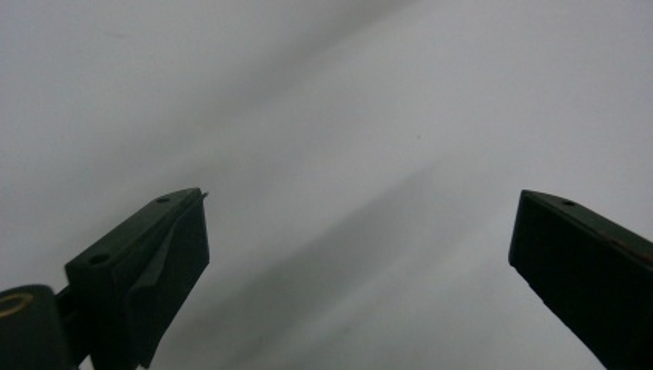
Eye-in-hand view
Q: Which is nearer to us in this shot, the spot at (x=143, y=253) or the spot at (x=200, y=332)?
A: the spot at (x=143, y=253)
Q: The spot at (x=596, y=22) and the spot at (x=20, y=221): which of them is farther from the lens?
A: the spot at (x=596, y=22)
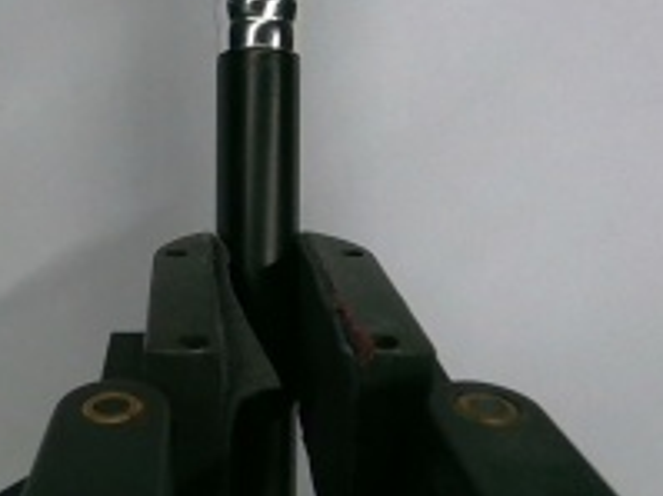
Q: Which is nearer to us in this shot, the spot at (x=64, y=148) or the spot at (x=568, y=341)?
A: the spot at (x=64, y=148)
Q: The spot at (x=178, y=18) and the spot at (x=64, y=427): which of them is farther from the lens?
A: the spot at (x=178, y=18)
